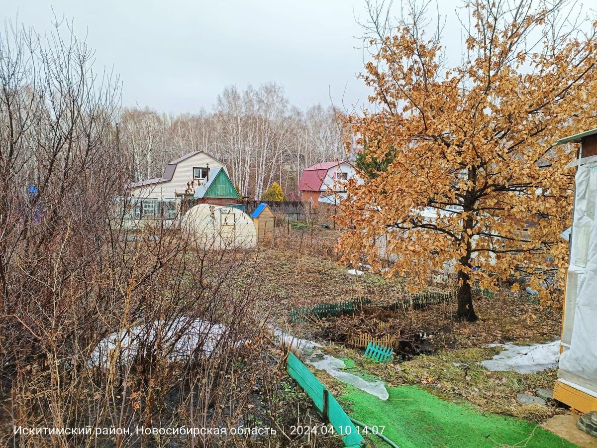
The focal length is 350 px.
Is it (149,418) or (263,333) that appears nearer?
(149,418)

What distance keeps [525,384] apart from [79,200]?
610 cm

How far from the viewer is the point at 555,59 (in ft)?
19.3

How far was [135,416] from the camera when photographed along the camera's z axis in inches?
122

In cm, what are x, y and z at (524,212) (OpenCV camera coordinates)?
(352, -18, 541)

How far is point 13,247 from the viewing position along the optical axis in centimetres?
322

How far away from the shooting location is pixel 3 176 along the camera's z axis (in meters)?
3.87

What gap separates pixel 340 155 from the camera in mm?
31438

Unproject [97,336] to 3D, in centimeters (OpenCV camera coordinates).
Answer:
(-170, 95, 293)

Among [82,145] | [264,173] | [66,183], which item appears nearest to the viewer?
[66,183]

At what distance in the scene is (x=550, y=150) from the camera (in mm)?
6395

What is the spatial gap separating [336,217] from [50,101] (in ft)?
15.8

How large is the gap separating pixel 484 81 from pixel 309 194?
1072 inches

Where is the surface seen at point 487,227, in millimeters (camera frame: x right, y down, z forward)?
(3429, 68, 6281)

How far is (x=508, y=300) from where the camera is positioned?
898 cm

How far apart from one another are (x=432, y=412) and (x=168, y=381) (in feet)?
9.27

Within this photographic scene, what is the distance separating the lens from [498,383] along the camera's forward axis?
4488 millimetres

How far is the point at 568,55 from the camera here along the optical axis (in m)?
5.81

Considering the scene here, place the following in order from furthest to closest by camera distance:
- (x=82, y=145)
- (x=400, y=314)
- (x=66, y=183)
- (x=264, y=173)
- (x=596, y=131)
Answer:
(x=264, y=173) > (x=400, y=314) > (x=82, y=145) > (x=66, y=183) > (x=596, y=131)

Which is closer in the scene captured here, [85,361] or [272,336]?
[85,361]

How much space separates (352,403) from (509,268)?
373 centimetres

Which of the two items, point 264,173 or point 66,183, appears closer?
point 66,183

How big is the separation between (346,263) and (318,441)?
3.73m
